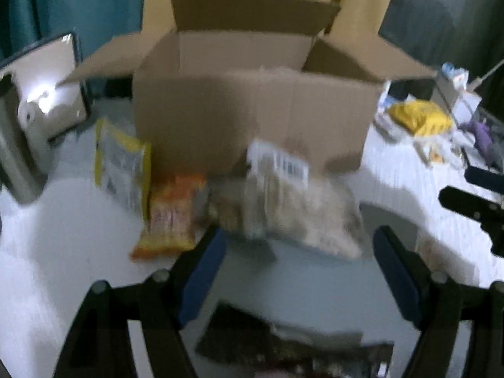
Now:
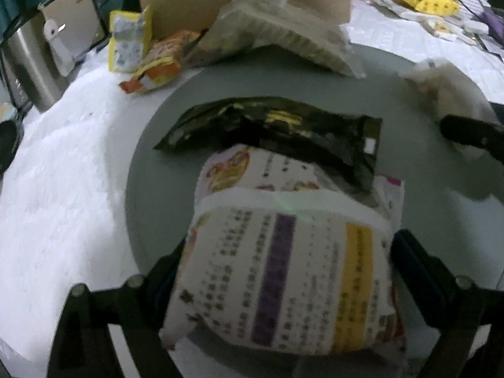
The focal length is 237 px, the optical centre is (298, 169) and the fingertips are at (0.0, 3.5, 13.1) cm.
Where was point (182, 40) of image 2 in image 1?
[191, 202]
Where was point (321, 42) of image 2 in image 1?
[340, 236]
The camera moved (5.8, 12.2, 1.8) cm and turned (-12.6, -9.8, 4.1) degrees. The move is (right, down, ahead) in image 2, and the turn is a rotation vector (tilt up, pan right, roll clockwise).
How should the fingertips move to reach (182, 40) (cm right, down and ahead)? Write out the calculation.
Same point in image 1: (191, 202)
Lens distortion: too large to triangulate
Estimated depth ≈ 19.4 cm
Right of the camera ≈ -11.8 cm
Down from the camera ≈ -13.1 cm
From the fingertips = (right, down, depth) - fingertips = (-11.8, -13.1, 19.4) - (0.0, 3.5, 13.1) = (-11.8, -16.6, 6.3) cm
Is that point where the fingertips would close? no
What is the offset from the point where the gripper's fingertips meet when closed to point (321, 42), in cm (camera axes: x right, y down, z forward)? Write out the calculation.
Same point in image 1: (340, 236)
Lens distortion: too large to triangulate
Estimated depth ≈ 18.0 cm
Right of the camera ≈ 1.9 cm
Down from the camera ≈ -10.8 cm
From the fingertips = (right, down, depth) - fingertips = (1.9, -10.8, 18.0) - (0.0, 3.5, 13.1) = (1.9, -14.3, 4.9) cm
Is that point where the fingertips would close? no
